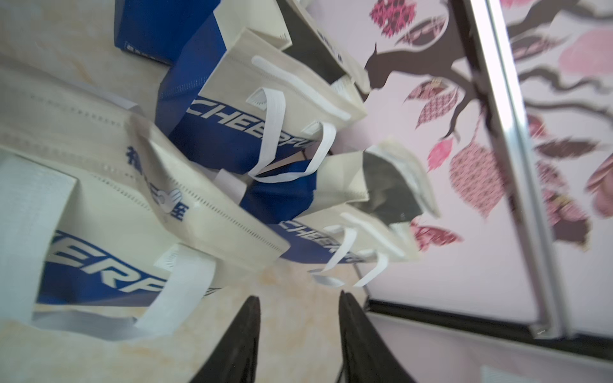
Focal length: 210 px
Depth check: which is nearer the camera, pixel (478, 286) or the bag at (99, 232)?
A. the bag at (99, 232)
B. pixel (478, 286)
A. the bag at (99, 232)

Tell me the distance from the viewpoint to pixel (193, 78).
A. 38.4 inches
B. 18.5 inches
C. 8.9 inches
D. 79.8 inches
C. 8.9 inches

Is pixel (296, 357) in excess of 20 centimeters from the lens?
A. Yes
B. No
A. Yes

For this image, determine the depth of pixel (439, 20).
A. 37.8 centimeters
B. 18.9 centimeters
A. 37.8 centimeters

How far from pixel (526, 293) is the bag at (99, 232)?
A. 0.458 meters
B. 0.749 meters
B. 0.749 meters

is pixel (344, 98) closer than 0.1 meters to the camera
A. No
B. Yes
A. No

